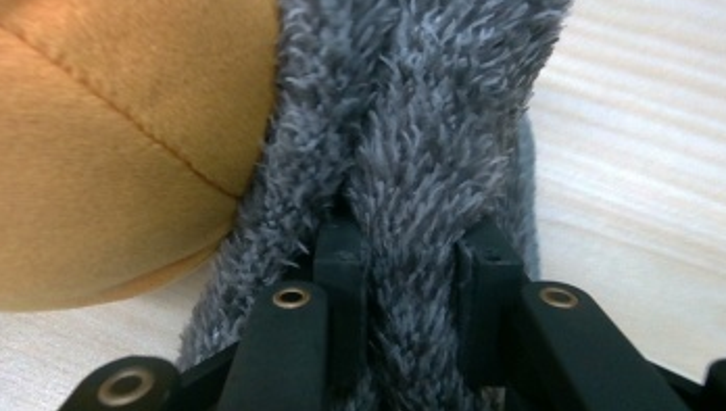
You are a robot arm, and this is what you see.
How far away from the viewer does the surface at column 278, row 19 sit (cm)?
The camera is 7.2 cm from the surface at column 278, row 19.

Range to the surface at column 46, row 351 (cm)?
About 11.9 cm.

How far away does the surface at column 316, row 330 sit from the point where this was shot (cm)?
Its depth is about 6.1 cm.

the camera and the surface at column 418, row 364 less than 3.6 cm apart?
No.

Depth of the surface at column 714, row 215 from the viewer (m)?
Close to 0.140 m.

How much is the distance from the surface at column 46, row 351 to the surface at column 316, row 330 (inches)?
approx 3.9 in

